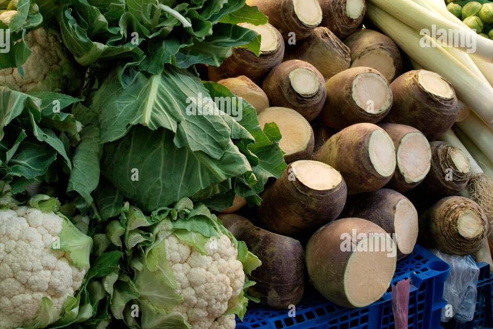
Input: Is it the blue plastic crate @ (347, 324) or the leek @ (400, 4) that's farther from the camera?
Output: the leek
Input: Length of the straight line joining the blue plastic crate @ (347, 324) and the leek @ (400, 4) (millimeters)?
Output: 611 mm
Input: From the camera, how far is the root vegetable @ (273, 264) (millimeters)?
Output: 1190 mm
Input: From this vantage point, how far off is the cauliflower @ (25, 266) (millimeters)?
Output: 1005 mm
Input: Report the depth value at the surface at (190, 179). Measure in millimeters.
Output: 1075 mm
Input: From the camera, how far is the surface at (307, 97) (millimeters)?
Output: 1300 mm
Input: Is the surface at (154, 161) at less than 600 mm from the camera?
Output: nope
